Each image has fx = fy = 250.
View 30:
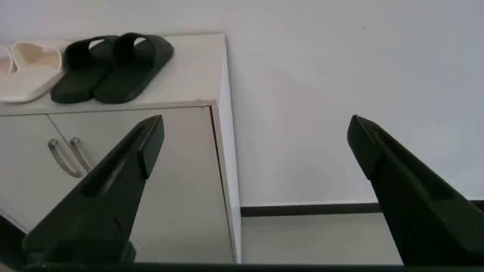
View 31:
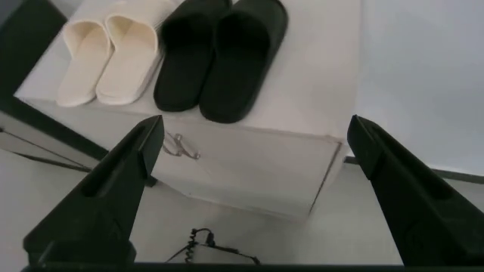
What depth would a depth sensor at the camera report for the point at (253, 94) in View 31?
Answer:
41.6 centimeters
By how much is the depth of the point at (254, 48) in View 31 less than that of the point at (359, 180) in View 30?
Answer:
75.9 centimeters
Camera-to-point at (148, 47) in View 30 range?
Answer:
55.9 centimeters
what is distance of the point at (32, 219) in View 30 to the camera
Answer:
67.9 centimeters
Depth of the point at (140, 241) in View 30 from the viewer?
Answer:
79.1 centimeters
